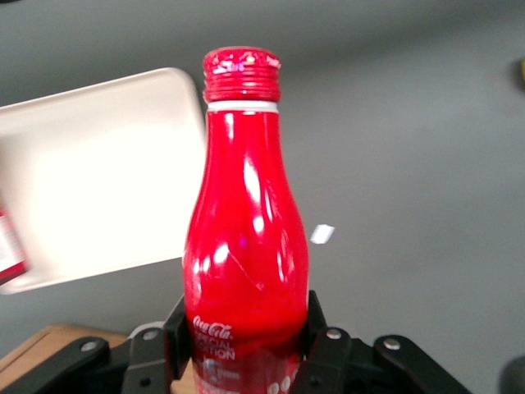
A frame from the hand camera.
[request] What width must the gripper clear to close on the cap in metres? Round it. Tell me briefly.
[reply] Edge to edge, the cap spans 0.02 m.
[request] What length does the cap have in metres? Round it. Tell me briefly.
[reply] The object referred to as the cap is roughly 0.03 m long.
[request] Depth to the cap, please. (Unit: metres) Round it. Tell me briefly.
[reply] The camera sees the cap at a depth of 0.11 m.
